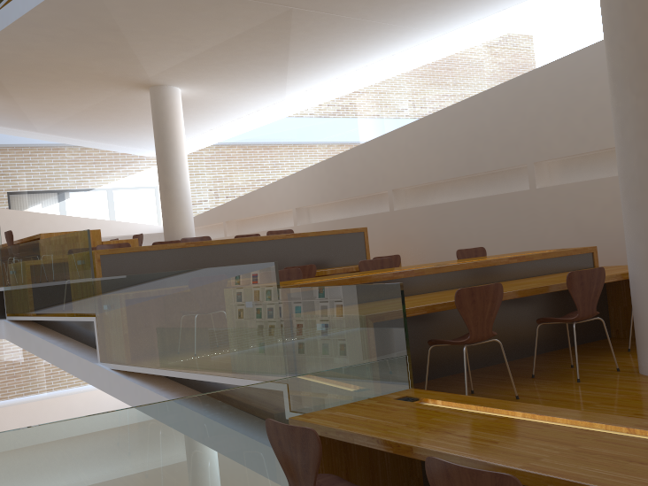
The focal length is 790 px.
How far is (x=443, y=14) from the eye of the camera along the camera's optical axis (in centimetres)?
812

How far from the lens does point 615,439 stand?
2.73 metres

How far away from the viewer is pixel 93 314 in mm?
7283

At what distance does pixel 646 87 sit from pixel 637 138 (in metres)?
0.31

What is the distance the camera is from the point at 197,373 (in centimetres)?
575

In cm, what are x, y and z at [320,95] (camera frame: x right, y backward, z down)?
(-6, -1099, -207)

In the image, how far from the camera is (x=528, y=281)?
5734mm

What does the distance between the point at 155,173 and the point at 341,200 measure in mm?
5755

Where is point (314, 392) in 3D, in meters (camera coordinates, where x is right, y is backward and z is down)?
(-0.05, -3.77, 0.72)

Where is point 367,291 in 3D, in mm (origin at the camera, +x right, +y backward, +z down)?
(237, -4262, 264)

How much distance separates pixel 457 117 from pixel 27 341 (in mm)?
5309

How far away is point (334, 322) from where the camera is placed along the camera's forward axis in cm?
450

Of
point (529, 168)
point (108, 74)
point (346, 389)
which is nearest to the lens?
point (346, 389)

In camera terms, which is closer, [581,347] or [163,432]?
[163,432]

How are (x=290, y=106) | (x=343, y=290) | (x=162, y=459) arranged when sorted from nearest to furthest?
(x=162, y=459) → (x=343, y=290) → (x=290, y=106)

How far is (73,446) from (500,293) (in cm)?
256

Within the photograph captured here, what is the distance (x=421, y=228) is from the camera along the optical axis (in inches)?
367

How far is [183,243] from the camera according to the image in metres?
7.64

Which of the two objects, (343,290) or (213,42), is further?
(213,42)

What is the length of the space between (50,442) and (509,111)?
619 cm

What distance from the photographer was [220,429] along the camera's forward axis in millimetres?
3517

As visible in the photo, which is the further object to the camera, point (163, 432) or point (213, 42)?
point (213, 42)

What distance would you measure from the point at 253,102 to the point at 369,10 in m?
4.04
